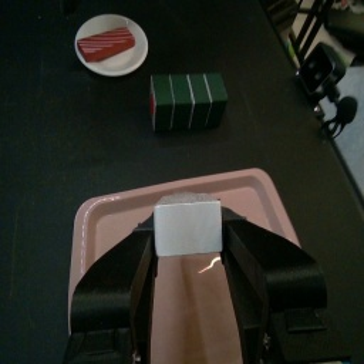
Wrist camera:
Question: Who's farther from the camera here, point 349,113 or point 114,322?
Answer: Point 349,113

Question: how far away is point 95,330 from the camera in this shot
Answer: 69 millimeters

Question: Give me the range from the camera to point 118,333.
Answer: 69 millimeters

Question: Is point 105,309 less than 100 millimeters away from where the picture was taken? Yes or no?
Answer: Yes

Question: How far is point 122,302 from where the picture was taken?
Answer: 69 millimeters

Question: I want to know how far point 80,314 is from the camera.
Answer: 68 millimeters

